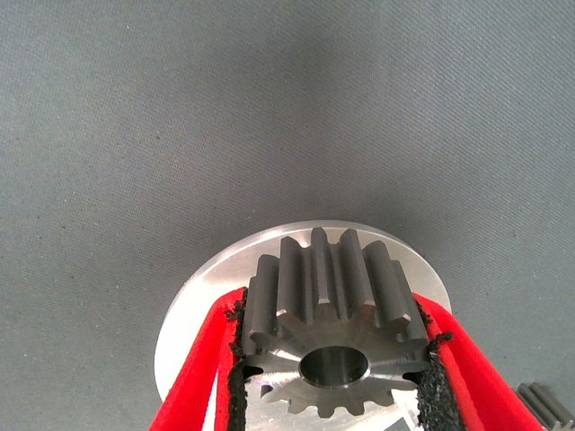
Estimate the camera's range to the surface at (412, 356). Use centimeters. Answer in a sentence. From the lens, the surface at (412, 356) is about 7.5 centimeters away.
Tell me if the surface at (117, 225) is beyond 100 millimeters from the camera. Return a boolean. true
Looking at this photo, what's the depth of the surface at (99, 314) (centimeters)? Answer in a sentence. The z-distance from the camera to the surface at (99, 314) is 13.7 centimeters.
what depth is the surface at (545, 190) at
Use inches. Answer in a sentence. The surface at (545, 190) lies at roughly 5.6 inches from the camera.
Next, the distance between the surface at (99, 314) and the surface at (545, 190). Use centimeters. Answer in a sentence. The vector from the surface at (99, 314) to the surface at (545, 190) has a length of 18.8 centimeters.
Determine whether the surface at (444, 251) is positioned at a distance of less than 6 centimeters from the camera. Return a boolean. false
